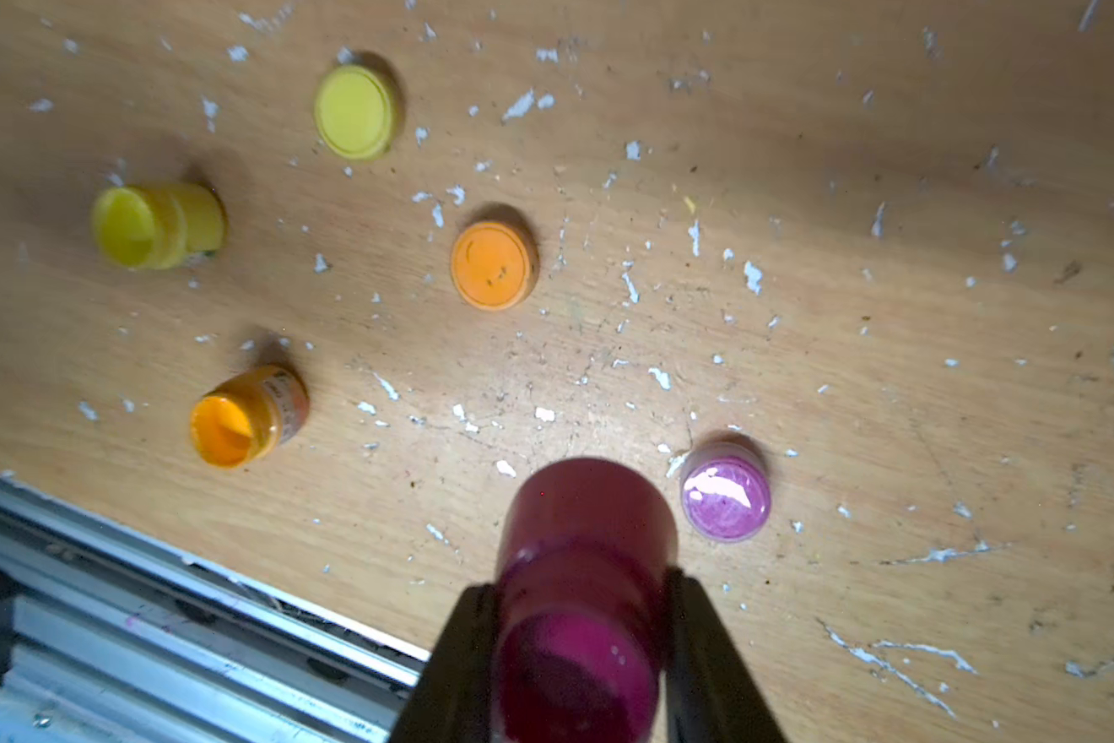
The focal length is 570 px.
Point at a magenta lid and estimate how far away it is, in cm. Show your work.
Location: (724, 497)
Edge pixels: (680, 493), (770, 483)
Size in pixels = sqrt((770 - 680)**2 + (493 - 483)**2) = 91 px
True size ~ 3.3 cm
Depth = focal length * true size / size in pixels = 570 * 3.3 / 91 = 20.7 cm
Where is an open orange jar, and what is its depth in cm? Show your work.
Location: (247, 415)
Edge pixels: (227, 380), (272, 451)
Size in pixels = sqrt((272 - 227)**2 + (451 - 380)**2) = 84 px
True size ~ 3.3 cm
Depth = focal length * true size / size in pixels = 570 * 3.3 / 84 = 22.4 cm
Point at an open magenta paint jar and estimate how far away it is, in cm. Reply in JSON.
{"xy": [589, 507], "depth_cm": 9.0}
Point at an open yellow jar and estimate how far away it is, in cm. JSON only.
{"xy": [155, 226], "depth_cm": 21.8}
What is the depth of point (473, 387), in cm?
23.7
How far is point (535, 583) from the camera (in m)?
0.081
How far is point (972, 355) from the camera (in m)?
0.197
